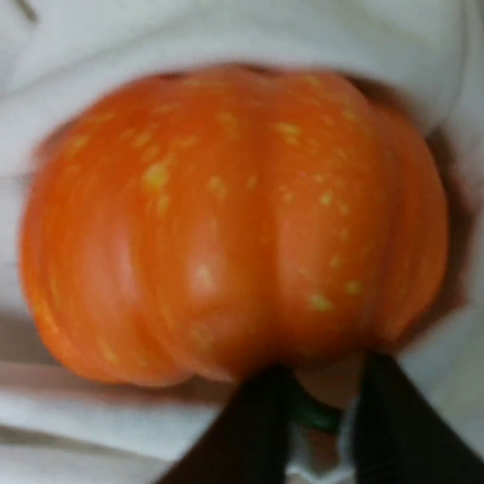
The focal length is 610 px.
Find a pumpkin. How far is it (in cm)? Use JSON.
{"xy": [233, 230], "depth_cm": 9.4}
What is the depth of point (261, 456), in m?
0.080
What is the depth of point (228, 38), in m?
0.112
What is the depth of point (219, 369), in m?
0.101
